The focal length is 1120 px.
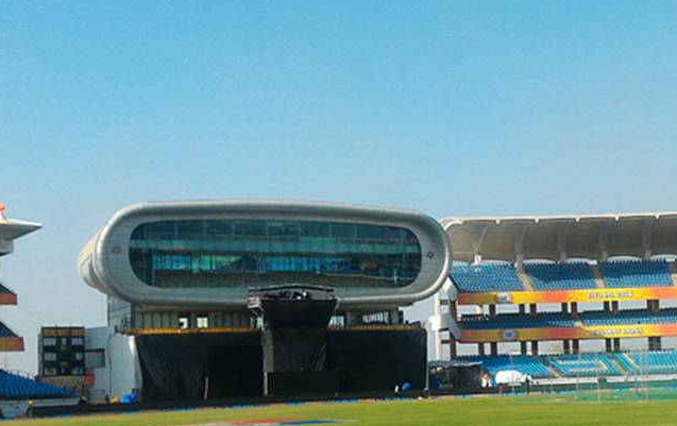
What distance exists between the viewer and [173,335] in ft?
250

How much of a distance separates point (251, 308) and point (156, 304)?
7.59m

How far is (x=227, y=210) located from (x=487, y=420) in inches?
1689

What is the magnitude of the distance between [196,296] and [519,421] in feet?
143

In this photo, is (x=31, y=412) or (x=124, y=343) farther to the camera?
(x=124, y=343)

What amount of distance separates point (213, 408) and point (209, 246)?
16899mm

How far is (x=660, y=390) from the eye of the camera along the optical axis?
198 ft

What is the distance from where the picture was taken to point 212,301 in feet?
260

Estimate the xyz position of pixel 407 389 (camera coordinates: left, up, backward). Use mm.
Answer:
(-4924, -12581, -79028)

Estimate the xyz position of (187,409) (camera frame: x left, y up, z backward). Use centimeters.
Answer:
(879, -1147, -6487)

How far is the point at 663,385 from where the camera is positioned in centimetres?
7258

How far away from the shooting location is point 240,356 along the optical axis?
77.3 meters

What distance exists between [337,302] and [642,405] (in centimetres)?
3330

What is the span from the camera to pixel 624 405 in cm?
4872

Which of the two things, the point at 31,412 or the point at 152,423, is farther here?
the point at 31,412

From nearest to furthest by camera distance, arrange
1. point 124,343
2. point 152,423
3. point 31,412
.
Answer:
point 152,423 → point 31,412 → point 124,343

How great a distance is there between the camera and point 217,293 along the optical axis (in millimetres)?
79372

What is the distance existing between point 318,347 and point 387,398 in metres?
5.97

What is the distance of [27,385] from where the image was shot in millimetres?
78033

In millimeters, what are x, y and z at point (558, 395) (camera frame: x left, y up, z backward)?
(-12963, -10770, -65076)

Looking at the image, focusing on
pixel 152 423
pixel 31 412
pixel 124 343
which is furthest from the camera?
pixel 124 343

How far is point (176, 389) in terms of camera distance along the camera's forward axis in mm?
75426
